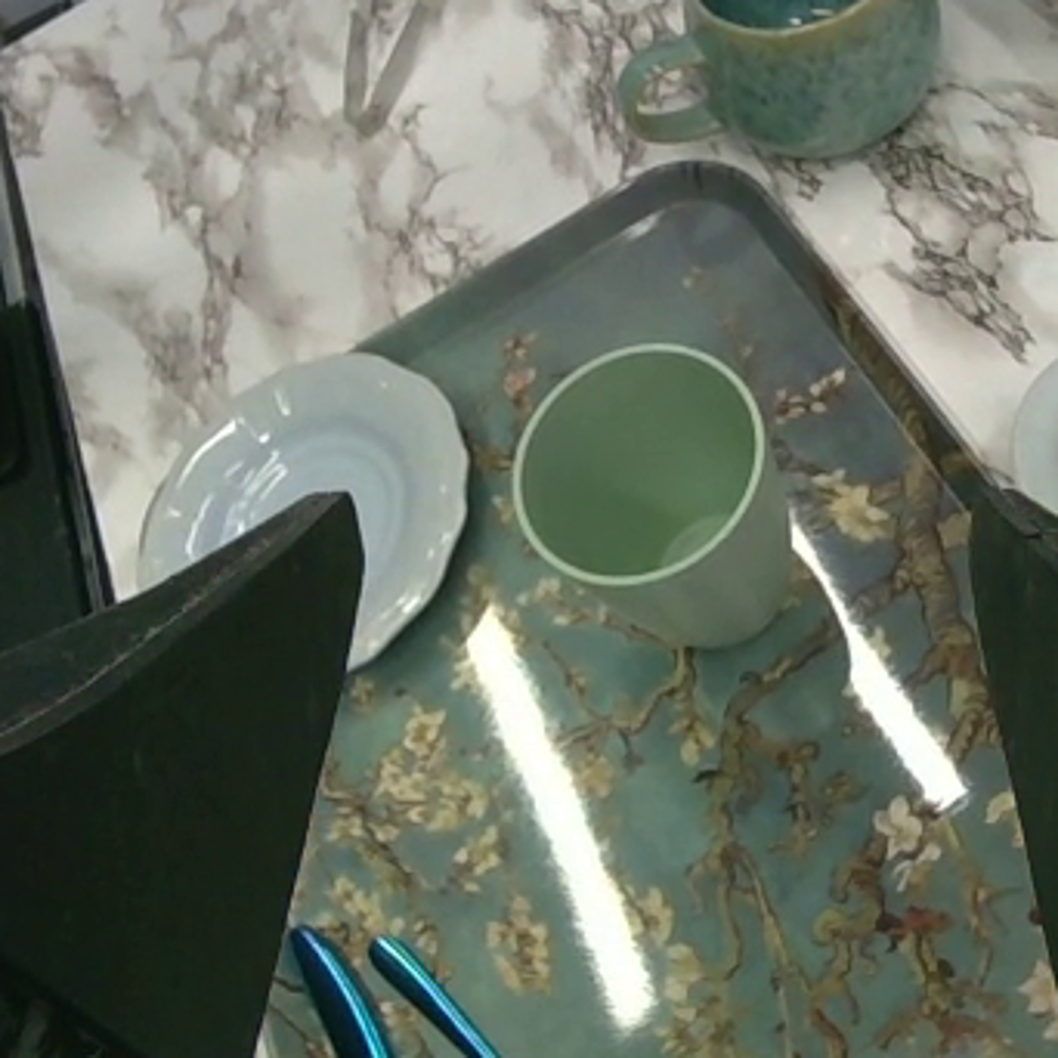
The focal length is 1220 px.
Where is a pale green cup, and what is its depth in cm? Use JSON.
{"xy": [651, 493], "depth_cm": 43.0}
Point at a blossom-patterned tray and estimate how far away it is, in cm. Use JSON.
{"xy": [685, 870], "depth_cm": 40.3}
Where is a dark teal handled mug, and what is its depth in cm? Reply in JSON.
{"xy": [808, 44], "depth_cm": 47.1}
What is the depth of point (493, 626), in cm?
46.4
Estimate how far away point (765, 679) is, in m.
0.43
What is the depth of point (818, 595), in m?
0.44
